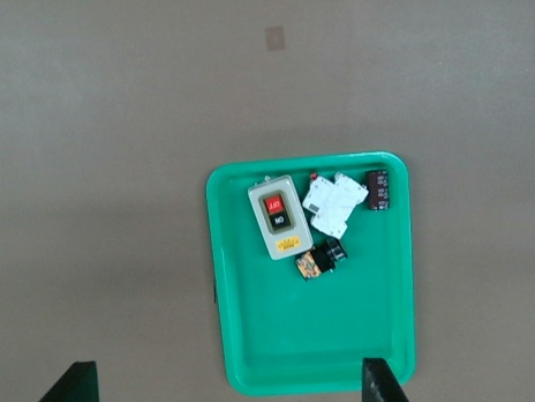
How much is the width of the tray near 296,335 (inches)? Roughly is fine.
Around 10 in, I'd say.

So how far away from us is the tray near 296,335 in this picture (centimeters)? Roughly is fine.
That's 64 cm.

